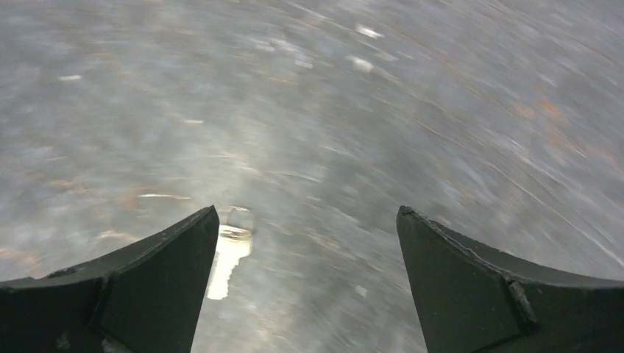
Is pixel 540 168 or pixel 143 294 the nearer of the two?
pixel 143 294

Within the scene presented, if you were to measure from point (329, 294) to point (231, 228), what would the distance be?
83 millimetres

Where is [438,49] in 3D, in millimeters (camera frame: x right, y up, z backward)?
(92, 91, -225)

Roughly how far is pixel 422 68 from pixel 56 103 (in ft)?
0.90

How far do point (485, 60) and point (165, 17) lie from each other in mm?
237

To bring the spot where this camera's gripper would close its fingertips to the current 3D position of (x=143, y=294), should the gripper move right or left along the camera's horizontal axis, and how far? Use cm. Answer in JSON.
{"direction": "left", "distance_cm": 4.3}

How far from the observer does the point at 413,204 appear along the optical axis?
0.721 feet

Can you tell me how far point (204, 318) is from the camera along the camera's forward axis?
224 mm

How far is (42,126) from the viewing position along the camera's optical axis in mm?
241

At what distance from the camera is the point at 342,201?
22.3cm

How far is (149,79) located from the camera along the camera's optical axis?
23.8cm

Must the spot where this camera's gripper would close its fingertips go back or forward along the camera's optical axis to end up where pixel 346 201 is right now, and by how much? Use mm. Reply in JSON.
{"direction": "forward", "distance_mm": 73}

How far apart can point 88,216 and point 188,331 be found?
0.17 m

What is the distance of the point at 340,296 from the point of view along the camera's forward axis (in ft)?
0.72

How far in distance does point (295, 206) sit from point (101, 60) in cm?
18.6

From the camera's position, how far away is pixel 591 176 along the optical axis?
21.3cm

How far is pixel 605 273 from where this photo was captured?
20.9cm

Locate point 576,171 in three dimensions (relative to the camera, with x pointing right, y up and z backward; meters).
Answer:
(0.181, 0.004, -0.214)

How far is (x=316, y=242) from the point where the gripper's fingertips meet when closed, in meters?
0.08

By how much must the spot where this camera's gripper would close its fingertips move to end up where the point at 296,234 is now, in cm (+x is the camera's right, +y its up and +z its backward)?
(-0.8, -2.3, -7.4)

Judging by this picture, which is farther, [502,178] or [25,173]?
[25,173]

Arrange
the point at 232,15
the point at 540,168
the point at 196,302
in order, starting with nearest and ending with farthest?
the point at 196,302 < the point at 540,168 < the point at 232,15

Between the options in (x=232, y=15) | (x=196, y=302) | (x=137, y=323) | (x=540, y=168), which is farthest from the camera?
(x=232, y=15)

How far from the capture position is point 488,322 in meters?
0.07

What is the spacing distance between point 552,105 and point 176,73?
270 millimetres

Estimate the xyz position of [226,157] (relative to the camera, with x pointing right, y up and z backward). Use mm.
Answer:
(-61, 15, -230)

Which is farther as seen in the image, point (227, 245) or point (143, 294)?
point (227, 245)
